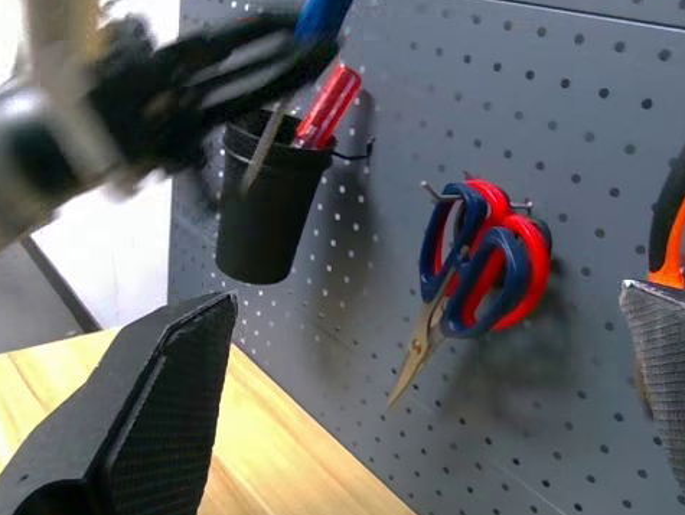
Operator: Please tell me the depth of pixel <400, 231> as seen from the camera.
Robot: ~17.7 inches
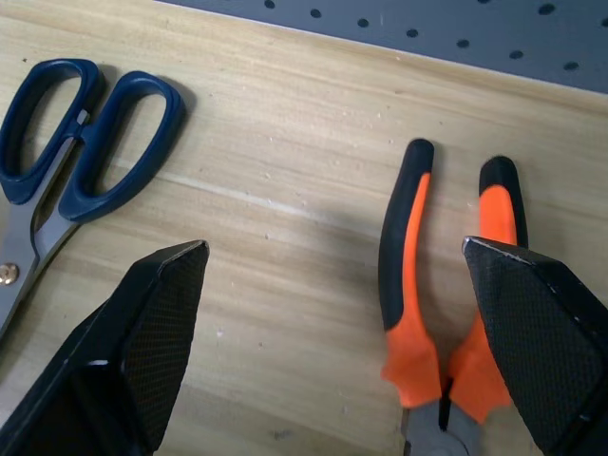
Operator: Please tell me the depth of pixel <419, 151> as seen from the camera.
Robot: ~6.3 inches
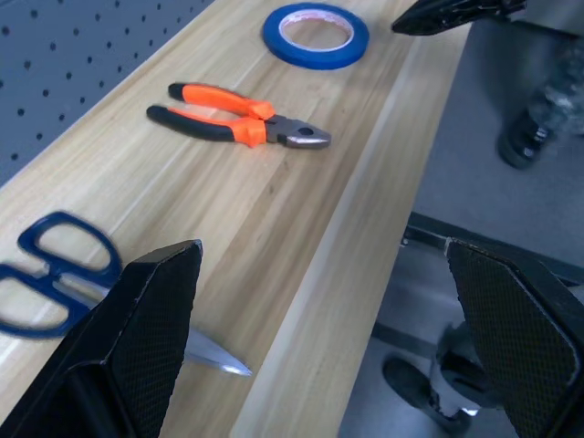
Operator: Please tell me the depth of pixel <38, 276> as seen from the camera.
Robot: ~9.1 inches
